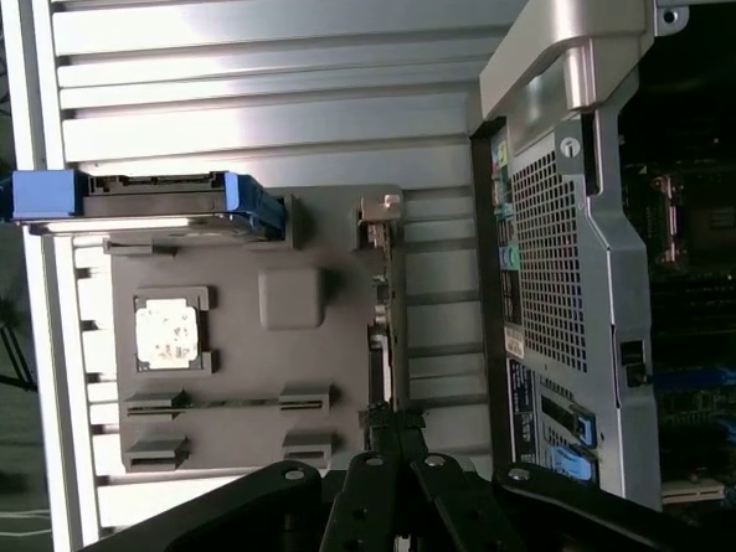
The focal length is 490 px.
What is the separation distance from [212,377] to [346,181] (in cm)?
17.7

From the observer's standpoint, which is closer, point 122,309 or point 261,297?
point 261,297

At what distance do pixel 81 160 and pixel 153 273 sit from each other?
4.05 inches

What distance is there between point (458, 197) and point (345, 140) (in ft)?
0.31

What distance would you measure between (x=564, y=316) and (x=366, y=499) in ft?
0.63

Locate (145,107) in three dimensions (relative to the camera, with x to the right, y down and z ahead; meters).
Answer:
(-0.168, -0.128, 0.367)

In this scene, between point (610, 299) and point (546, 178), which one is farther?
point (546, 178)

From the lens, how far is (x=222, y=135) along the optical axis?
367mm

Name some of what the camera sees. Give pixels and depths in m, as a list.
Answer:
- gpu (384, 329): 0.297 m

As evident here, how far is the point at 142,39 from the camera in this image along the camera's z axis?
1.198ft

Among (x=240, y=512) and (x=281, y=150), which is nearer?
(x=240, y=512)

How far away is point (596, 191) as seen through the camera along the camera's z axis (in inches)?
8.65

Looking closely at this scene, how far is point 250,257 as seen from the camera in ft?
1.18

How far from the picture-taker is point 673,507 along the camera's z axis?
1.173ft

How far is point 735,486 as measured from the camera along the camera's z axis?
359 mm

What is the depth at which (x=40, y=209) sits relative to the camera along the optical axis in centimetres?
20.5

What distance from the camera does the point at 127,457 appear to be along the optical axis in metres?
0.34

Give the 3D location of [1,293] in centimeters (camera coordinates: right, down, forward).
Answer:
(-89.3, 4.2, 117.6)
